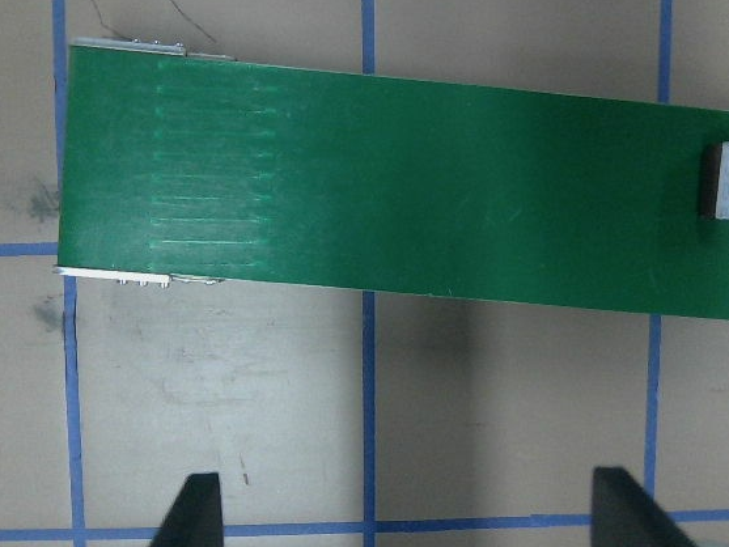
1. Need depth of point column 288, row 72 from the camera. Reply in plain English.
Roughly 41.4 centimetres from the viewpoint.
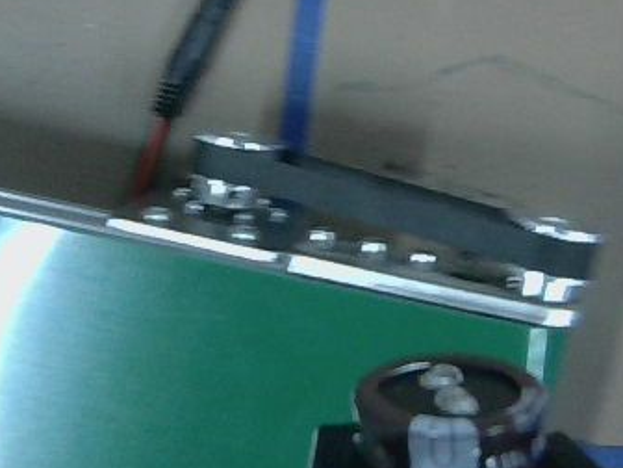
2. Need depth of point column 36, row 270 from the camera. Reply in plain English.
Roughly 22.9 centimetres from the viewpoint.
